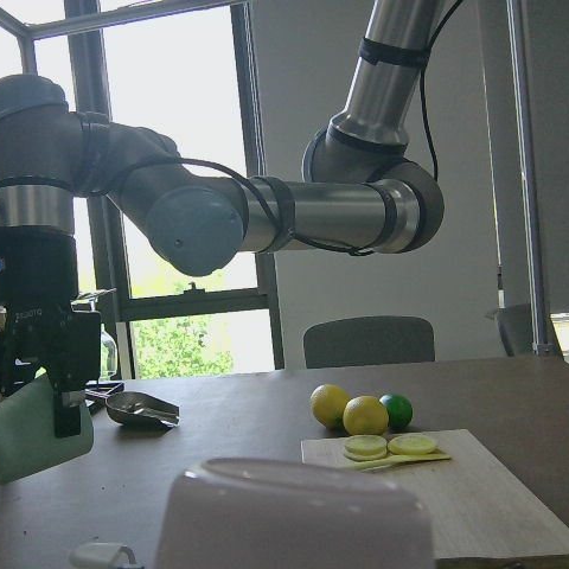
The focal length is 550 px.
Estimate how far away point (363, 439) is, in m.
0.774
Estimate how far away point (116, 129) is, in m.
0.525
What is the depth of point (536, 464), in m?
0.685
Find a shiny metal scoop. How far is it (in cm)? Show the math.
Position in the image: (129, 408)
Edge pixels: (105, 405), (178, 413)
Apparent size = sqrt((178 - 105)^2 + (413 - 405)^2) = 73 px
Real size: about 13.7 cm
Depth = focal length * real size / apparent size = 550 * 13.7 / 73 = 103.2 cm
